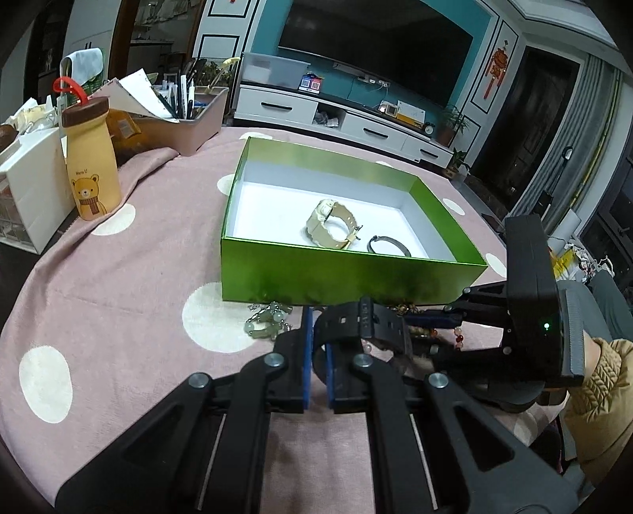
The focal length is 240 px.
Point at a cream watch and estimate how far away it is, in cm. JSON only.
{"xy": [328, 207], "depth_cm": 27.3}
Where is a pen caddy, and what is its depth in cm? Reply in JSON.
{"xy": [185, 136], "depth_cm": 33.3}
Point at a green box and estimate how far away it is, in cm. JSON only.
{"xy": [271, 261], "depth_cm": 17.2}
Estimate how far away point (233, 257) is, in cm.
16.4
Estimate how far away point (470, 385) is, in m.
0.125
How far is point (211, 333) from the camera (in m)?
0.175
